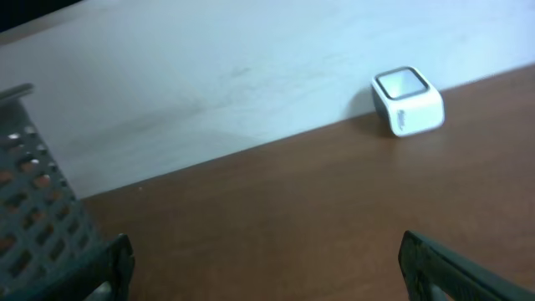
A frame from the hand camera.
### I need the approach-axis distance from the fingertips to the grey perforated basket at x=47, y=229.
About 14.7 centimetres.

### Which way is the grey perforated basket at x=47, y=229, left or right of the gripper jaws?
Left.

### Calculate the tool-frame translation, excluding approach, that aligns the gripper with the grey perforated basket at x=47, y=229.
23.4 centimetres to the left and 12.7 centimetres down.

